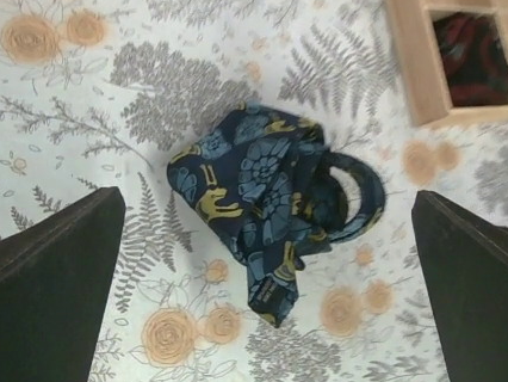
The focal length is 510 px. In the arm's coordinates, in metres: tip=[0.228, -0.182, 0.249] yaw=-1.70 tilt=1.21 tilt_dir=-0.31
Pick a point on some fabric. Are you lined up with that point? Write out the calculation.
Fabric: pixel (252, 179)
Going straight down, the gripper lands at: (121, 254)
Error right in the image: about 0.072 m
Error up in the image: about 0.049 m
Image right, in the arm's axes = (cos(yaw), sin(yaw)) = (cos(-1.70), sin(-1.70)) = (-0.129, -0.992)
Image up, in the arm's axes = (-sin(yaw), cos(yaw)) = (0.992, -0.129)
Move = error right * image right + error up * image up = 0.072 * (-0.129, -0.992) + 0.049 * (0.992, -0.129) = (0.039, -0.078) m
Goal = tip + move = (0.228, -0.182) + (0.039, -0.078) = (0.267, -0.260) m
Length of the move = sqrt(0.039^2 + (-0.078)^2) = 0.087 m
Lined up (within 0.02 m)? 0.087 >= 0.02, so no
